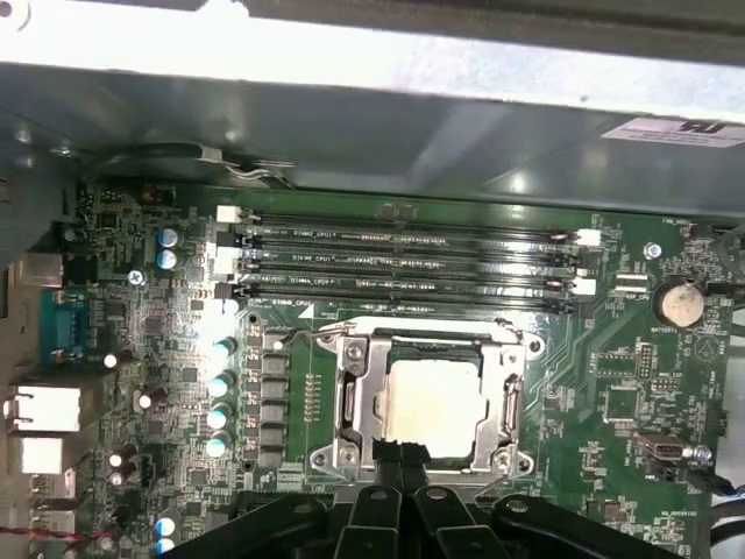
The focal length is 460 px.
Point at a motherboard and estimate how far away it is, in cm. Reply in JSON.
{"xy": [264, 332], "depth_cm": 20.0}
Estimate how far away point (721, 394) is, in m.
0.220
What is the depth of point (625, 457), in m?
0.219
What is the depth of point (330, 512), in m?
0.107
